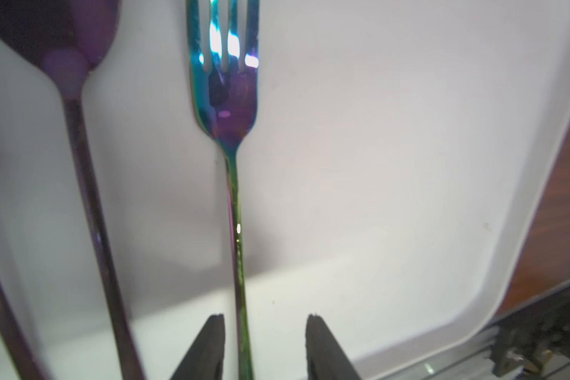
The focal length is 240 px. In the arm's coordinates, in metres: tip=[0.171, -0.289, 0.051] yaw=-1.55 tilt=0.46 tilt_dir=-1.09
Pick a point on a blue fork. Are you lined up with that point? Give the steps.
Blue fork: at (223, 89)
Where the gripper would land: (244, 279)
Error right in the picture ≈ -0.007 m
Error up in the picture ≈ 0.080 m
Picture right, in the arm's axes = (cos(yaw), sin(yaw)) = (cos(-1.55), sin(-1.55)) = (0.021, -1.000)
Picture up, in the arm's axes = (-sin(yaw), cos(yaw)) = (1.000, 0.021)
Move = error right * picture right + error up * picture up = -0.007 * (0.021, -1.000) + 0.080 * (1.000, 0.021) = (0.080, 0.009) m
New position = tip + move = (0.171, -0.289) + (0.080, 0.009) = (0.251, -0.280) m
Length of the move = sqrt(0.080^2 + 0.009^2) = 0.081 m
Lined up (within 0.02 m)? 0.081 >= 0.02, so no
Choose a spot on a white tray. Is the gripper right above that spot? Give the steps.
White tray: at (428, 55)
Where the gripper would land: (244, 279)
Error right in the picture ≈ 0.096 m
Error up in the picture ≈ 0.097 m
Picture right, in the arm's axes = (cos(yaw), sin(yaw)) = (cos(-1.55), sin(-1.55)) = (0.021, -1.000)
Picture up, in the arm's axes = (-sin(yaw), cos(yaw)) = (1.000, 0.021)
Move = error right * picture right + error up * picture up = 0.096 * (0.021, -1.000) + 0.097 * (1.000, 0.021) = (0.099, -0.094) m
New position = tip + move = (0.171, -0.289) + (0.099, -0.094) = (0.270, -0.383) m
Length of the move = sqrt(0.099^2 + (-0.094)^2) = 0.137 m
Lined up (within 0.02 m)? 0.137 >= 0.02, so no
